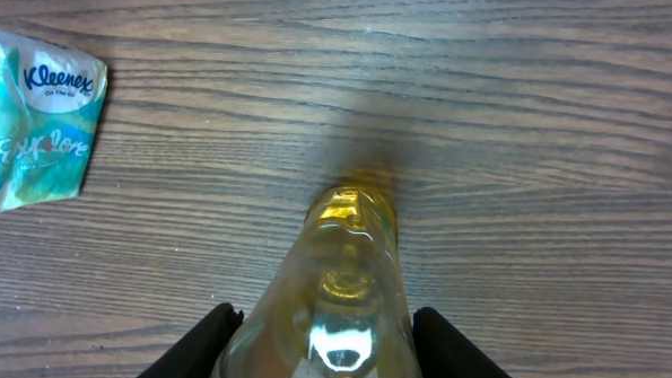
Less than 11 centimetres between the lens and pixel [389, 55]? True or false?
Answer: False
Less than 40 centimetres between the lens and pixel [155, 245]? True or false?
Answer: True
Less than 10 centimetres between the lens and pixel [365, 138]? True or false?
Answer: False
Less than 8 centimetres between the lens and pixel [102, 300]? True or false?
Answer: False
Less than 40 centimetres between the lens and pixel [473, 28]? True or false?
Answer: True
